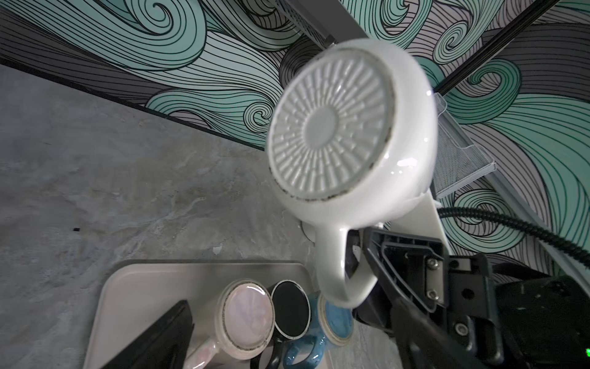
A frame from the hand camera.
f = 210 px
Need the vertical delta between the gripper's pointing axis and the handle at (318, 350) in tool coordinates.

down: 26cm

So is the handle at (318, 350) left of the fingers, or right of them?

right

I need the distance from the fingertips to the pale white mug at (351, 140).

8cm

how far forward along the approach axis is the handle at (318, 350) relative to the finger tips

11cm

